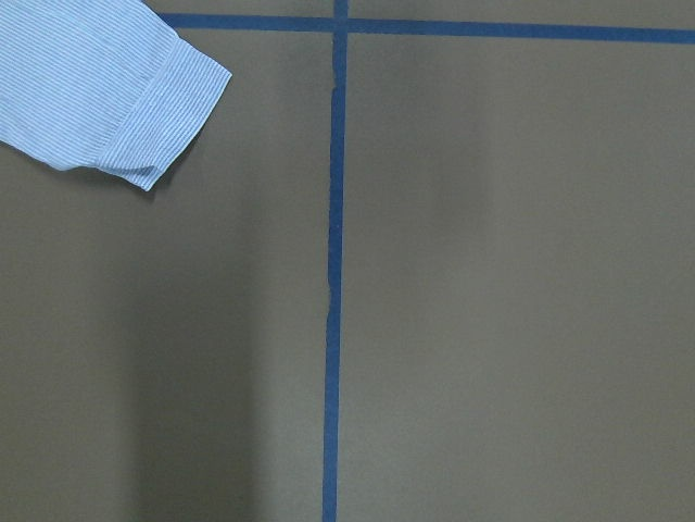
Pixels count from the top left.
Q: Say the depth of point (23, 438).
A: Around 35 cm
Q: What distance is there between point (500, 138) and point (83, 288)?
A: Around 31 cm
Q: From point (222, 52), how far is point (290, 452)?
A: Around 28 cm
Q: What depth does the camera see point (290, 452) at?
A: Around 35 cm
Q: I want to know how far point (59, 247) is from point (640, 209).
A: Around 41 cm
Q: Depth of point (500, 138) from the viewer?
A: Around 35 cm
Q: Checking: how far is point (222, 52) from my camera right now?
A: Around 35 cm
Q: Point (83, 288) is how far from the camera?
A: Around 35 cm
